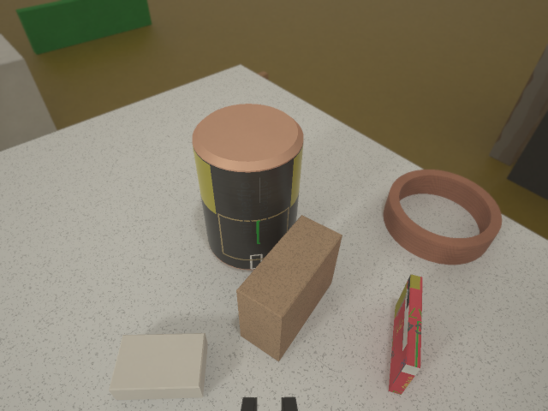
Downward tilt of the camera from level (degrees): 45
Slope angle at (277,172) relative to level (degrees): 90
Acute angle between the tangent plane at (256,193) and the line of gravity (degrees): 0
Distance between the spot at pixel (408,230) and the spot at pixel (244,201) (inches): 5.7
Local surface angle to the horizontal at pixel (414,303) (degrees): 2
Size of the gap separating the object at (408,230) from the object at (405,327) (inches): 2.1
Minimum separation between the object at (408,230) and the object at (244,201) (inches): 3.3
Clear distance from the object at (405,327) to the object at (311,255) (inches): 1.9
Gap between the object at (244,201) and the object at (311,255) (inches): 0.4
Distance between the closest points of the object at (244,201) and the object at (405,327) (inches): 3.6
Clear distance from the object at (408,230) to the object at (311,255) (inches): 2.9
